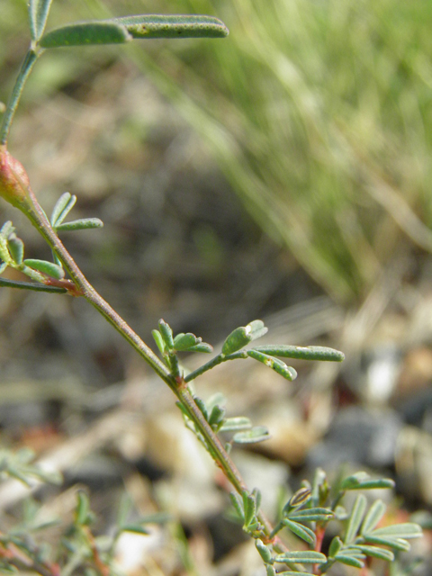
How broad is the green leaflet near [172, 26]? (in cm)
Looks like 0.2 cm.

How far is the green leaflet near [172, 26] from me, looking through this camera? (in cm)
8.3 cm from the camera.

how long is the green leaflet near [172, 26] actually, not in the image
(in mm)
My estimate is 12 mm.

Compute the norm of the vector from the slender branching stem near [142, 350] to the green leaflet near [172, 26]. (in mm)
Looks like 32 mm.

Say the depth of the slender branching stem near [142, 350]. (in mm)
The camera is 89 mm from the slender branching stem near [142, 350].

